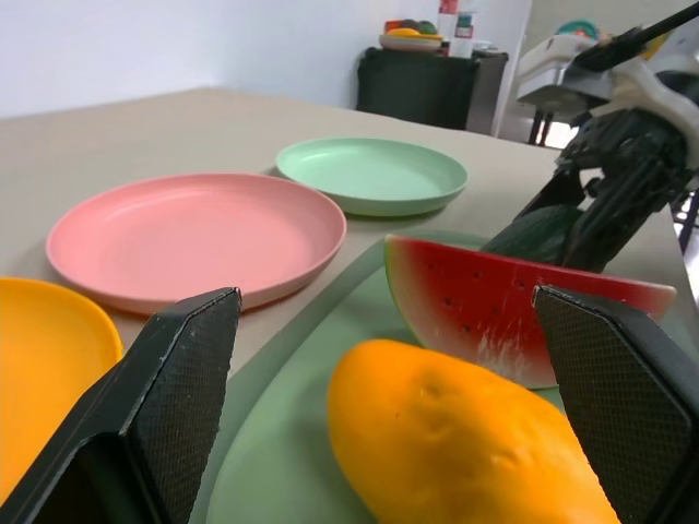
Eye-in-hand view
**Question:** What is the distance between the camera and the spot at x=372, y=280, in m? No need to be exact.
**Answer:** 0.29 meters

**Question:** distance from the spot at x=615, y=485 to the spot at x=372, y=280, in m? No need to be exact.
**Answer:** 0.22 meters

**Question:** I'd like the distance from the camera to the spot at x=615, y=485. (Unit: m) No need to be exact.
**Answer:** 0.07 meters

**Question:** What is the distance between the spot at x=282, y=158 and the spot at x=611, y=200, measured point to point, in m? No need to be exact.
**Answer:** 0.34 meters

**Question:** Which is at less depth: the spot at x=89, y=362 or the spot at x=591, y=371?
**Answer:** the spot at x=591, y=371

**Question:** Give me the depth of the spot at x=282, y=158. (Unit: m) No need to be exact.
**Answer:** 0.47 meters

